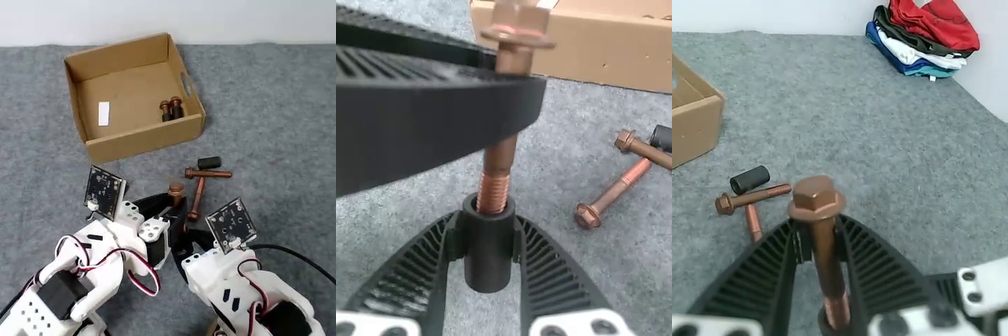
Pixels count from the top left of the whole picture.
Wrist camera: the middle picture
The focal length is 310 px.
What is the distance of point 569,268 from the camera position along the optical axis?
9.6cm

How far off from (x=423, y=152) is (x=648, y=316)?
20.1 centimetres

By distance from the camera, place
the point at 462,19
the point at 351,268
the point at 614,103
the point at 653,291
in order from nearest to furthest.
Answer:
1. the point at 653,291
2. the point at 351,268
3. the point at 614,103
4. the point at 462,19

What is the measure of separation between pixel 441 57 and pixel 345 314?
0.233 ft

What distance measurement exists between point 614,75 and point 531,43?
0.221 m

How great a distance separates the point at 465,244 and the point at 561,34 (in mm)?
204

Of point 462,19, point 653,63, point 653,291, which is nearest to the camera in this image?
point 653,291

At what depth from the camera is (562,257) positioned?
10.0 centimetres

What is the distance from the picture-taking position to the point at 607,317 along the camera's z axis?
0.076m

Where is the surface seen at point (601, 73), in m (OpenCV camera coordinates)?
(0.086, -0.084, 0.281)

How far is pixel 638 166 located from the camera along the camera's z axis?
0.790ft

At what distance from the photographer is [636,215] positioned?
0.231 meters

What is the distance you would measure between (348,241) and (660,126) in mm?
256

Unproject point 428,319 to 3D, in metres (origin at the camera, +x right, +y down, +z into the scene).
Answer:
(-0.019, 0.037, 0.079)

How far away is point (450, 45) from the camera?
0.087 m

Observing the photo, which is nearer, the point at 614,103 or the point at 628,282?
the point at 628,282

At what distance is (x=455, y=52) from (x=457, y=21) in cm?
30.1

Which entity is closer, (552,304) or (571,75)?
(552,304)

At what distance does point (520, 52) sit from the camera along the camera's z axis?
0.085m

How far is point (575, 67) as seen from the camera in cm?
28.3

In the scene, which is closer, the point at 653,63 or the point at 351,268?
the point at 351,268

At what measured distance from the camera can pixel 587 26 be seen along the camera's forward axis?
244 millimetres

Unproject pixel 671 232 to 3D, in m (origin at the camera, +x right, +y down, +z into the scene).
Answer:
(0.118, 0.045, 0.223)
